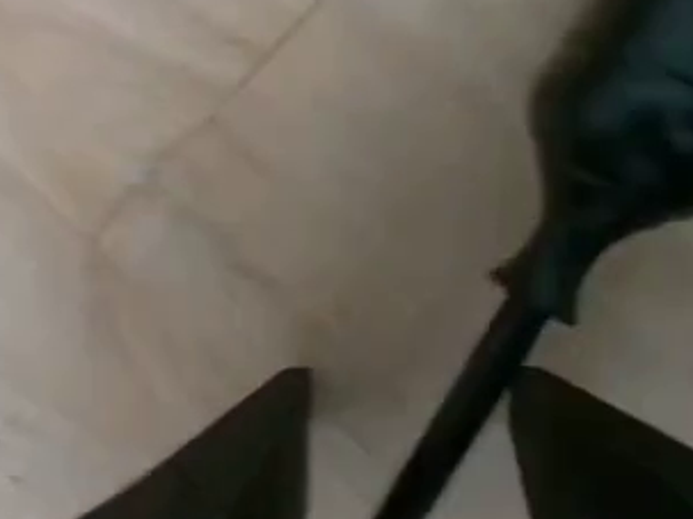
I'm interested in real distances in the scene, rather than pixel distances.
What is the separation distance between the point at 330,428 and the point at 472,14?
6.3cm

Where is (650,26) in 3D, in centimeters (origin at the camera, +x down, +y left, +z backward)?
(-2.7, -3.6, -8.7)

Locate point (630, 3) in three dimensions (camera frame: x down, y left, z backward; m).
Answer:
(-0.031, -0.034, -0.088)

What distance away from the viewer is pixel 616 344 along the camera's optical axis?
0.106 meters

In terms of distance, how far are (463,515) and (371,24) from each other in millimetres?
76

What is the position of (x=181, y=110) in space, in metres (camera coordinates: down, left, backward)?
(-0.020, 0.022, -0.098)

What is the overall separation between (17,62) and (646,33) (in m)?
0.080

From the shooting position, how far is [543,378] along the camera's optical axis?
99 millimetres

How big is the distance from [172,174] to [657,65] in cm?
6.3

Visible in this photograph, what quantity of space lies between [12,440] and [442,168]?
7.8cm

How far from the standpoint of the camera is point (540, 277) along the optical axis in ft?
0.322

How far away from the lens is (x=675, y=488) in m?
0.067

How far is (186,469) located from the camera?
0.071m

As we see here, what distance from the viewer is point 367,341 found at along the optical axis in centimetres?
10.8

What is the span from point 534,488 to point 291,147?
5.5 centimetres

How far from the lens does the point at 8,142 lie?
0.329 feet

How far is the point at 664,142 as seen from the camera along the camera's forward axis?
88 mm

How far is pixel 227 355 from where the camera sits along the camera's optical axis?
4.29 inches
